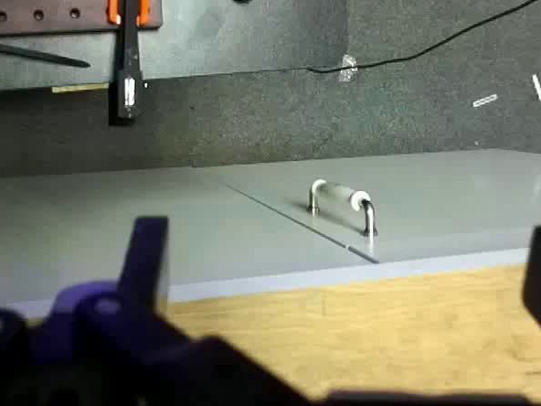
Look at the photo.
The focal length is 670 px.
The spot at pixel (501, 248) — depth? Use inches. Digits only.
18.6

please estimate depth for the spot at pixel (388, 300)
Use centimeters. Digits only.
40.4

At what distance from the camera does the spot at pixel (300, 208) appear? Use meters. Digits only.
0.645

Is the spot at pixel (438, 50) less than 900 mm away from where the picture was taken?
No

